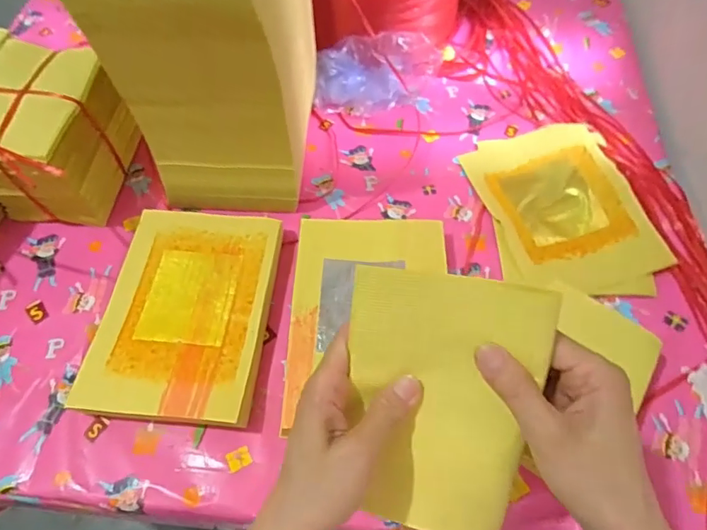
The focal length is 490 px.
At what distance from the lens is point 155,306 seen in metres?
0.497

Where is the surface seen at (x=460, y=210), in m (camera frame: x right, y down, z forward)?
(0.129, -0.065, 0.588)

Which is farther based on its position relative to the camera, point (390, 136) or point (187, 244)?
point (390, 136)

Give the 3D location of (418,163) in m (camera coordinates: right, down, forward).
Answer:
(0.083, -0.131, 0.630)

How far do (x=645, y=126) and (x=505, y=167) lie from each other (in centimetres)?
22.0

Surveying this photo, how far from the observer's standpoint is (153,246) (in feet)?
1.754

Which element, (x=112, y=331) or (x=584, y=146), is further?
(x=584, y=146)

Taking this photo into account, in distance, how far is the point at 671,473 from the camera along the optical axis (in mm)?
434

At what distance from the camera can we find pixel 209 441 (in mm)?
454

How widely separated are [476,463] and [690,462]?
0.885ft

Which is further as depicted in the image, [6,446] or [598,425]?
[6,446]

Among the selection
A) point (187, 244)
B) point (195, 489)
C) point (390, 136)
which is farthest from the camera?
point (390, 136)

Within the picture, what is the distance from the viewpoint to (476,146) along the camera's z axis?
0.642 m

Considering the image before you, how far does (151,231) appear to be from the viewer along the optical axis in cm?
54.5

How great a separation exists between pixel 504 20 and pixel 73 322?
733mm

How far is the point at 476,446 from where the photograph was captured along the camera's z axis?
0.295m

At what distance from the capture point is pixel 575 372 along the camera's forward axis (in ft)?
0.893

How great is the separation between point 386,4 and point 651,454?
60.5cm

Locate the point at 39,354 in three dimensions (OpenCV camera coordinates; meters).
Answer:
(-0.323, 0.092, 0.502)

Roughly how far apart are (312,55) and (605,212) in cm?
41.3

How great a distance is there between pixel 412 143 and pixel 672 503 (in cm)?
47.5

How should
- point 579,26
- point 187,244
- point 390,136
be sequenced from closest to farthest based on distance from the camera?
point 187,244 < point 390,136 < point 579,26

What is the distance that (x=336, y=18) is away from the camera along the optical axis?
0.689m
